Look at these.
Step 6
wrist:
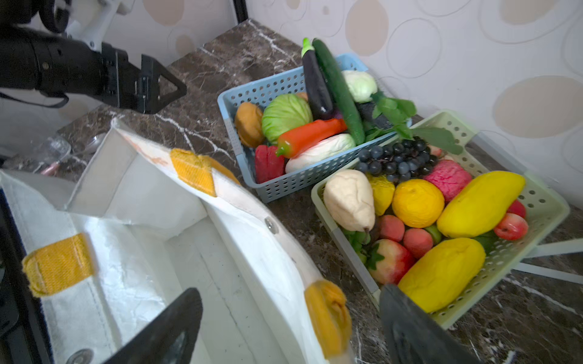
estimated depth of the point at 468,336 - 0.284 meters
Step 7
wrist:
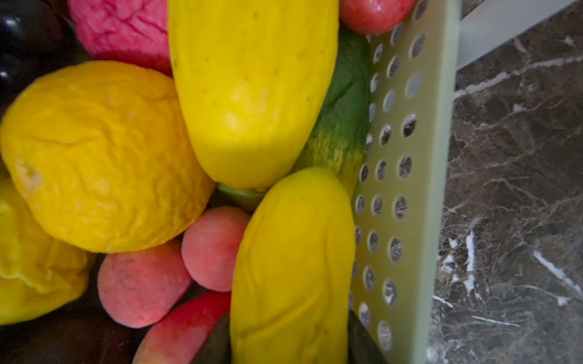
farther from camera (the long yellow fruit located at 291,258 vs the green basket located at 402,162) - the green basket
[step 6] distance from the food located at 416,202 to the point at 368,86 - 0.199 meters
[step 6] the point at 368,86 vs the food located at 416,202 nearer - the food located at 416,202
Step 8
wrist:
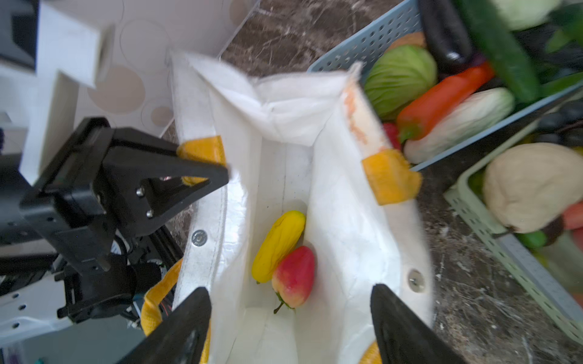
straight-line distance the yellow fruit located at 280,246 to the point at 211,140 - 0.199 meters
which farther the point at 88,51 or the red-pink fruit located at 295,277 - the red-pink fruit located at 295,277
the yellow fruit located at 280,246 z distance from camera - 0.315 meters
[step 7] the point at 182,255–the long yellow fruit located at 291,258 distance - 0.071 meters
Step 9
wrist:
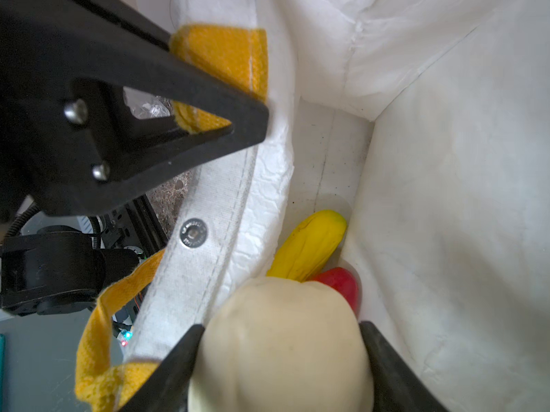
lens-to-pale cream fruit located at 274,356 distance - 0.067 meters
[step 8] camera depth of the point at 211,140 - 0.171 meters
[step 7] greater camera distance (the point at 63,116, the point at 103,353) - the point at 103,353
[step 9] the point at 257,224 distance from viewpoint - 0.112 meters
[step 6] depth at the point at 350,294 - 0.309 meters
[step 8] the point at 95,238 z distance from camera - 0.122 meters
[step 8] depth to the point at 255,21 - 0.501 meters
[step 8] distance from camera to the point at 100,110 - 0.455 meters
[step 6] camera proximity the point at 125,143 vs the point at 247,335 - the point at 125,143
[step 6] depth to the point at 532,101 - 0.331 meters
